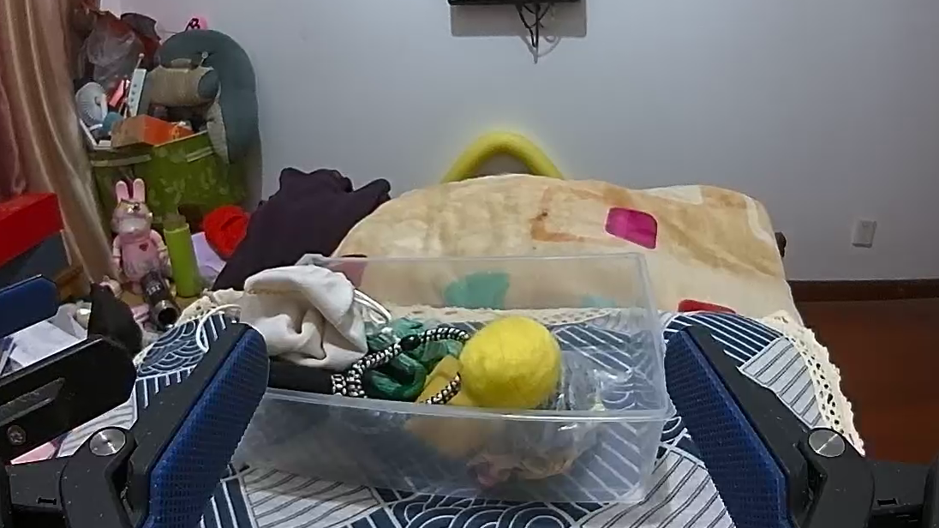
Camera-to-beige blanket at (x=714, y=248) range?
~77 centimeters

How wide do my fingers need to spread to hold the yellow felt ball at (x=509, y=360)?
~5 centimeters

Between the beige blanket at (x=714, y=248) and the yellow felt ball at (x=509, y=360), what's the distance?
~66 centimeters

